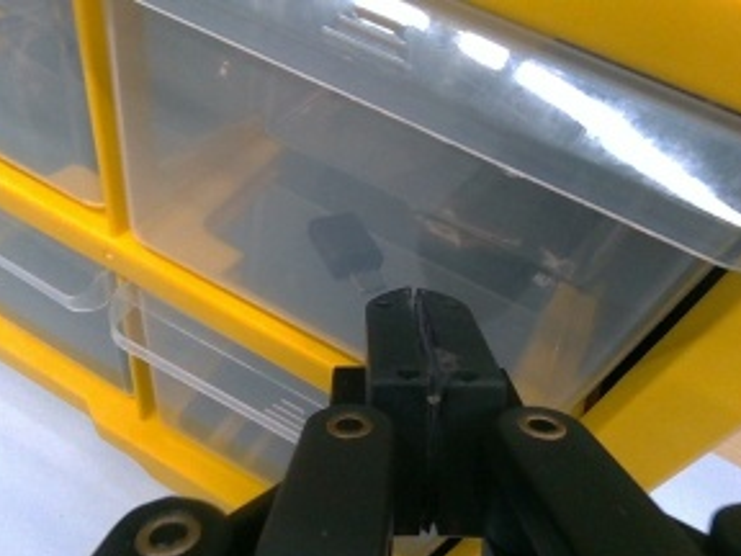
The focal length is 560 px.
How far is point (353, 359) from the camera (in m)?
0.13
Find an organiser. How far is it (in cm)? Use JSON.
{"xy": [572, 176], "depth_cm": 7.5}
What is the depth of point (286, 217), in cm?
9.6
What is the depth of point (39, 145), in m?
0.14
